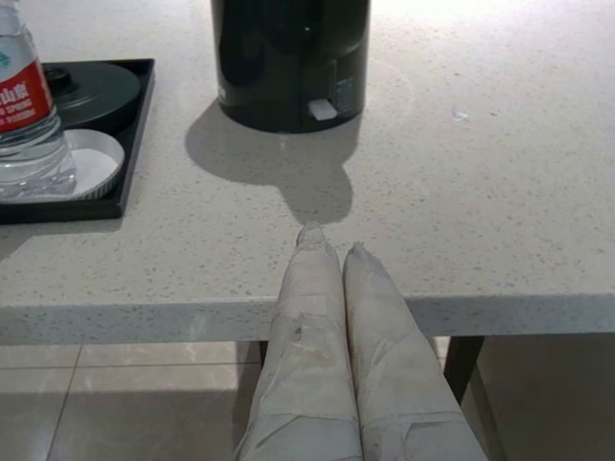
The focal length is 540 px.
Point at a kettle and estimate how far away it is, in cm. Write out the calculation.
Location: (292, 62)
Edge pixels: (217, 66), (366, 66)
Size in the image = 366 - 217 = 149 px
Physical size ≈ 11.3 cm
Distance from the camera = focal length * physical size / size in the image = 540 * 11.3 / 149 = 41.0 cm
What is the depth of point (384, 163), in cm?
38.2
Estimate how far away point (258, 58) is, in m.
0.387
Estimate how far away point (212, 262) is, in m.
0.312
